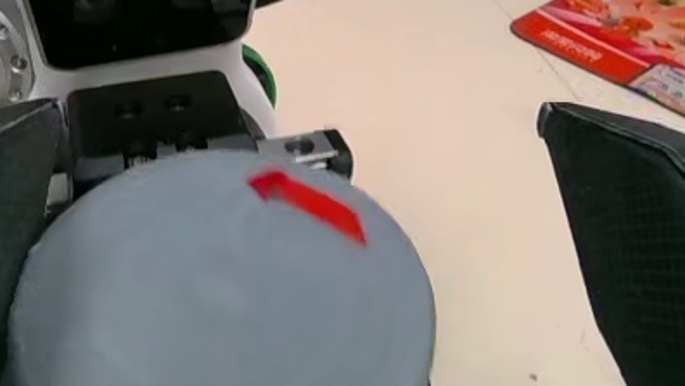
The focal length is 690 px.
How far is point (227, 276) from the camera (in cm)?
7.5
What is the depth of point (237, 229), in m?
0.080
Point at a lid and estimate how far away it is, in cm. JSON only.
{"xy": [227, 328], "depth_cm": 7.0}
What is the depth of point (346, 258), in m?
0.077
